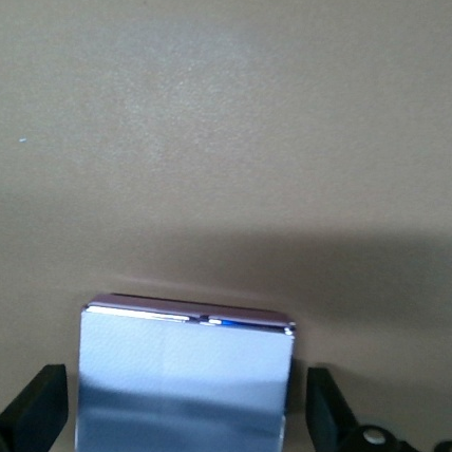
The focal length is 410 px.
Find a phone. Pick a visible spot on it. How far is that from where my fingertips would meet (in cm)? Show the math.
Where the fingertips would meet: pixel (191, 377), depth ≈ 16.4 cm
Phone: pixel (184, 380), depth ≈ 13.8 cm
Forward = object depth - fingertip depth = 13.8 - 16.4 = -2.6 cm
Right of the fingertips ≈ -0.1 cm
Down from the fingertips ≈ -0.8 cm
Distance = √(forward² + right² + down²) = √((-2.6)² + (-0.1)² + (-0.8)²) = 2.7 cm
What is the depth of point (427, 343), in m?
0.143
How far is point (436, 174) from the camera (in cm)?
13.7
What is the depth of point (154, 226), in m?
0.152
